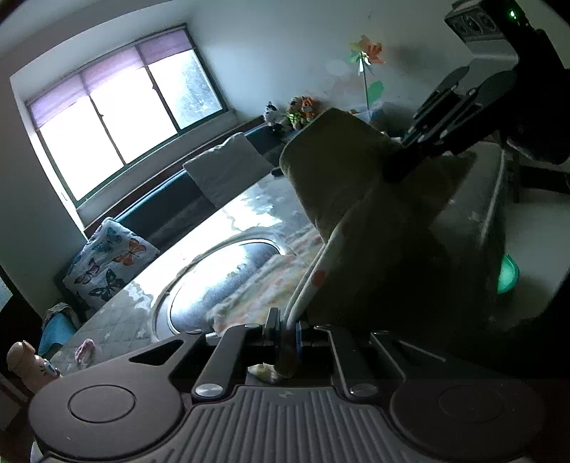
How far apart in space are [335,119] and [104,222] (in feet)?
6.277

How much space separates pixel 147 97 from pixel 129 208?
140.8cm

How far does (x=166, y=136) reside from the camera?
2.503 metres

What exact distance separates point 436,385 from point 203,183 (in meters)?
2.081

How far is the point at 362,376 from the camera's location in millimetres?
68

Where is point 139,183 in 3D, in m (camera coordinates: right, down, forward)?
(-1.485, -0.667, 2.303)

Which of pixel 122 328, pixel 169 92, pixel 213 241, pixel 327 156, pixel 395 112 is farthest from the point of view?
pixel 169 92

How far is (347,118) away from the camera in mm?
185

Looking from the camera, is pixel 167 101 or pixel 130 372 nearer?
pixel 130 372

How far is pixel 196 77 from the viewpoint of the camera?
253.2 cm

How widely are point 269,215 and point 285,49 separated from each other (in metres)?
2.010

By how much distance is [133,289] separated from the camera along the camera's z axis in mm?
593

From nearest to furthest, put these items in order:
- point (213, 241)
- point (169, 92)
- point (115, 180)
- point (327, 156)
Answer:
point (327, 156), point (213, 241), point (115, 180), point (169, 92)

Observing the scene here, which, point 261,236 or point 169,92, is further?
point 169,92

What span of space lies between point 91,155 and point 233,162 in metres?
1.601

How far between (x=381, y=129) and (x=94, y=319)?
1862 mm

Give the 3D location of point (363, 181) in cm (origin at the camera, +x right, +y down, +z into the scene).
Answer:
(5.4, -4.9, 17.9)

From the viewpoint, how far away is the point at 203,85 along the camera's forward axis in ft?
8.575

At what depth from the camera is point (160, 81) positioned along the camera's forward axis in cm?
227.8

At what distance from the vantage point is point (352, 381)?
0.066 meters

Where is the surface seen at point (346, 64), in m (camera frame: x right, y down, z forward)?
(0.429, -1.360, 1.561)

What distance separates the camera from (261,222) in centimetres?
58.0

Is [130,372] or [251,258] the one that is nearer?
[130,372]
